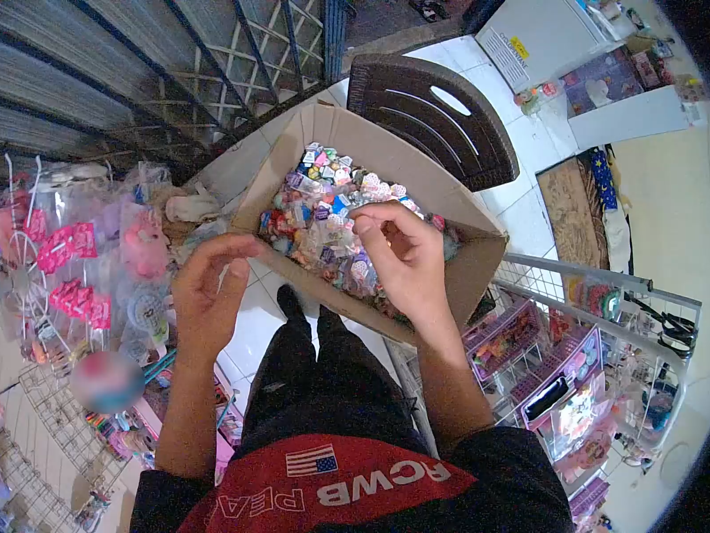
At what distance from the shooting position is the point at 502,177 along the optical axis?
1.599 ft

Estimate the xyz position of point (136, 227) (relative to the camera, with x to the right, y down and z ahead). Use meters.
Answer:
(-0.298, -0.052, 0.284)

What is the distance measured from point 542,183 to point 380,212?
5.278 ft

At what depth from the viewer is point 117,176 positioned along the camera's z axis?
0.42m

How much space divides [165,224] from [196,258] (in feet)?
1.18

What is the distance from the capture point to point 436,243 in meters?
0.25

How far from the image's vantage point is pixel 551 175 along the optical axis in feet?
4.18

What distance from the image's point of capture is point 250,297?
1252mm

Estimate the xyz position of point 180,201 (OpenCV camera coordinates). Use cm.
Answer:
(-36.5, -13.8, 48.1)

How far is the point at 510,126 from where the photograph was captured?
1.30m

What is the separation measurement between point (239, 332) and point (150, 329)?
984mm

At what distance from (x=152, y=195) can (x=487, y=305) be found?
1066 mm

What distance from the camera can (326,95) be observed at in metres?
1.14

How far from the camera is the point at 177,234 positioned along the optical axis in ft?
1.62

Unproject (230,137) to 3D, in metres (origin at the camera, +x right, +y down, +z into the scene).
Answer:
(-0.584, -0.622, 1.104)

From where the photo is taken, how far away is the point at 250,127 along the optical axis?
1111 millimetres

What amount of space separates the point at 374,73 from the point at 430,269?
1.393ft
